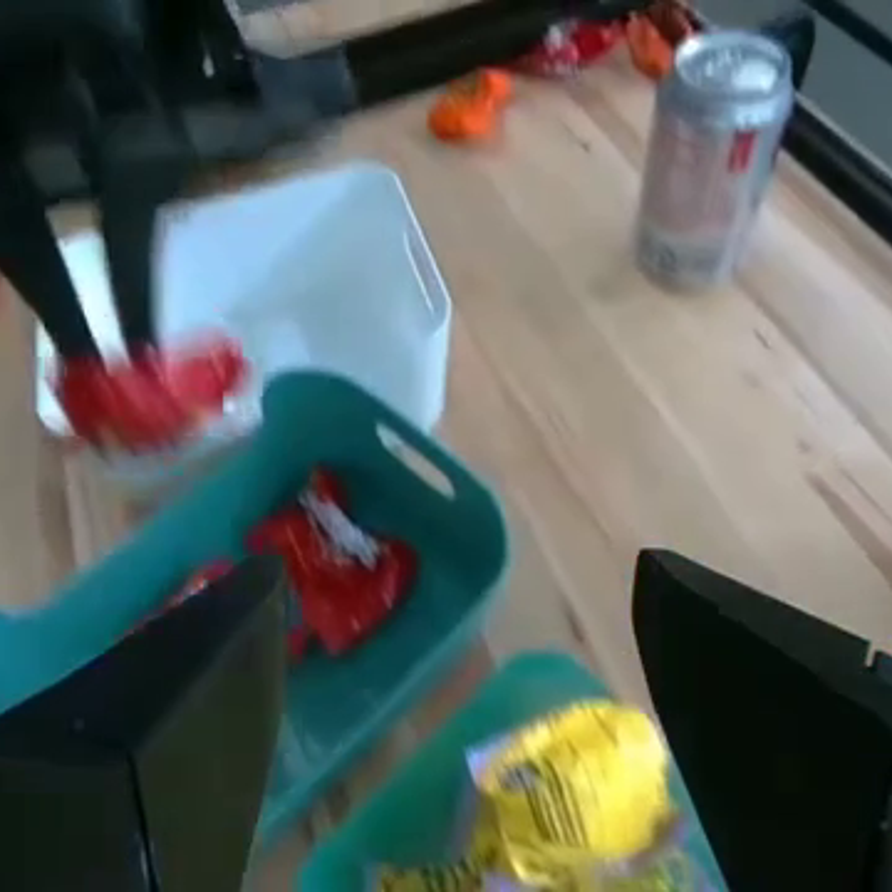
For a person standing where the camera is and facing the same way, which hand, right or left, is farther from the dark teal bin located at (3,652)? right
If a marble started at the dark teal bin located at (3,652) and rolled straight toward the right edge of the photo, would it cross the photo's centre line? yes
